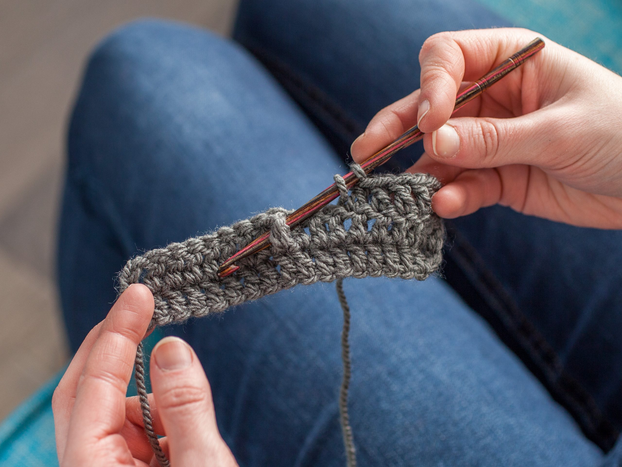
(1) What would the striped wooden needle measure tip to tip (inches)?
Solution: 5.9
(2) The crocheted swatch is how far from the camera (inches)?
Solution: 8.0
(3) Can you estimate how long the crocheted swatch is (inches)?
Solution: 4.8
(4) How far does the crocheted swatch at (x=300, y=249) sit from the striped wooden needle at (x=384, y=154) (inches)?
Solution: 1.9
